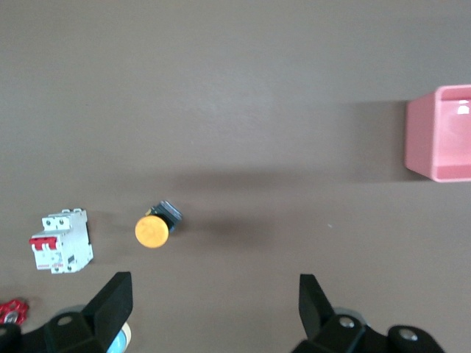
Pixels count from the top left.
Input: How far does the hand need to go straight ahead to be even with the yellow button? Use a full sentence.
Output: Measured along the approach axis, the fingertips are short of the yellow button by 6.7 in.
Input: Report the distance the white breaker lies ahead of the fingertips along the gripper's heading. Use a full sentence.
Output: Along the gripper's pointing direction, the white breaker lies ahead of the fingertips by 7.3 in.
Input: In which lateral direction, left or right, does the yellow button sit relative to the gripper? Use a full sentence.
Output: In the photo, the yellow button is found to the left of the gripper.
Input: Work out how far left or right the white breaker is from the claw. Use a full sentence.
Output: Relative to the jaws, the side-to-side position of the white breaker is 8.1 in to the left.
